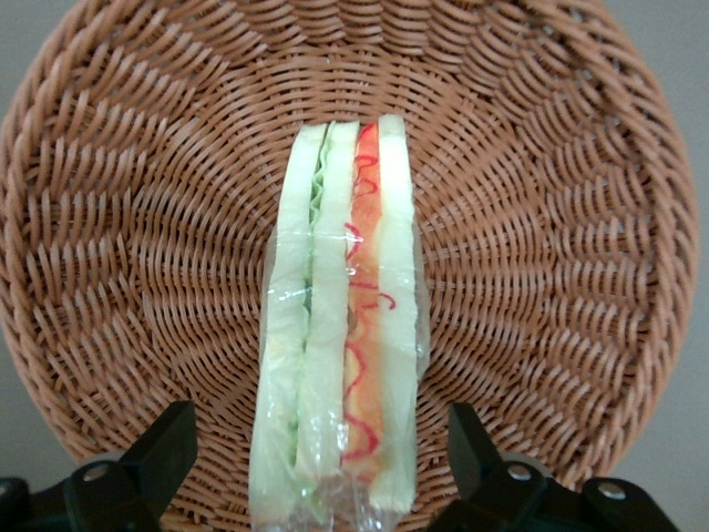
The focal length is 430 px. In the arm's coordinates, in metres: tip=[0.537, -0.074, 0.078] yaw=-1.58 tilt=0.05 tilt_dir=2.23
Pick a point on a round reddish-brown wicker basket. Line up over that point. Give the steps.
Round reddish-brown wicker basket: at (158, 111)
Spot straight below the gripper: (325, 409)
Offset right in the image ~ -0.082 m
Offset up in the image ~ 0.118 m
Image right, in the arm's axes = (cos(yaw), sin(yaw)) = (cos(-1.58), sin(-1.58)) = (-0.009, -1.000)
Image up, in the arm's axes = (-sin(yaw), cos(yaw)) = (1.000, -0.009)
Move = offset right * image right + offset up * image up = -0.082 * (-0.009, -1.000) + 0.118 * (1.000, -0.009) = (0.119, 0.081) m
Target = tip + move = (0.537, -0.074) + (0.119, 0.081) = (0.656, 0.007) m
Length of the move = sqrt(0.119**2 + 0.081**2) = 0.144 m
Lined up to begin with (within 0.02 m)? 0.144 >= 0.02, so no
